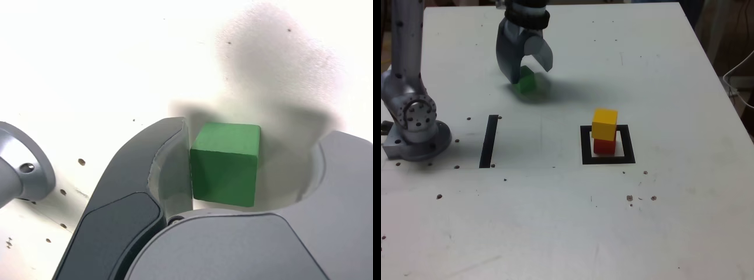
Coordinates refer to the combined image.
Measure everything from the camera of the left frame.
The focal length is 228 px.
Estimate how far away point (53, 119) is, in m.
0.218
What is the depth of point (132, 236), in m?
0.062
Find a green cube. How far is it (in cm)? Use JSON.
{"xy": [226, 167], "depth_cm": 13.3}
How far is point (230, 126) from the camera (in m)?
0.159
